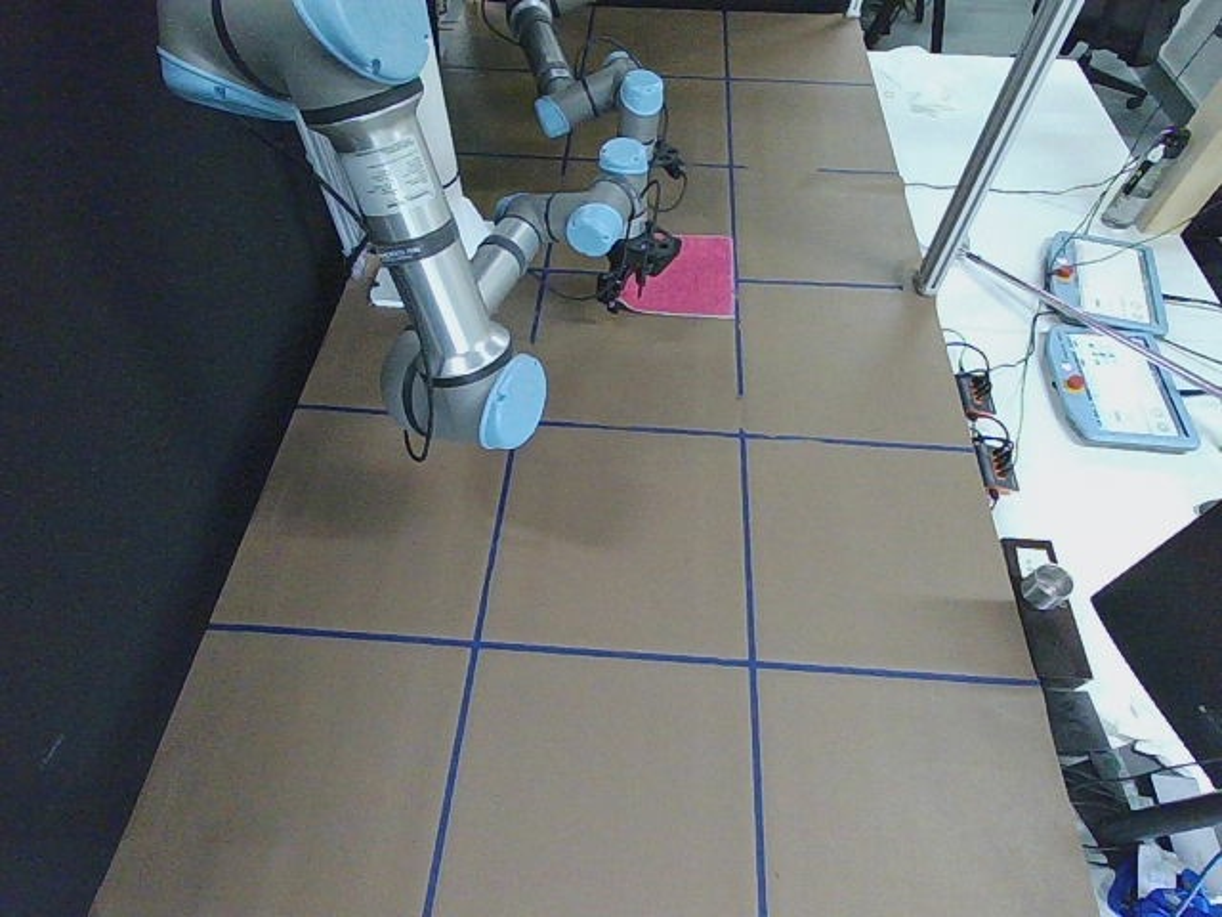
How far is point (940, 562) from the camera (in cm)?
109.4
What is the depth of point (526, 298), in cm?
142.6
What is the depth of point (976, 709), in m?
0.969
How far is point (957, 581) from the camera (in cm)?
107.8
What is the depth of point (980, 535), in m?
1.120
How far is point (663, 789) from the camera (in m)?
0.912
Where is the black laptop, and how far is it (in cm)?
(1165, 614), 88.0 cm
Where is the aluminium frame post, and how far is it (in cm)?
(1041, 69), 104.9 cm
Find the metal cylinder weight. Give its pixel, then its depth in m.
(1045, 587), 1.079 m
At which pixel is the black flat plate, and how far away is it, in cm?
(1054, 637), 106.6 cm
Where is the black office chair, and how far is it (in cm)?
(1135, 31), 297.1 cm
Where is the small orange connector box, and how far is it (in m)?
(974, 386), 1.377 m
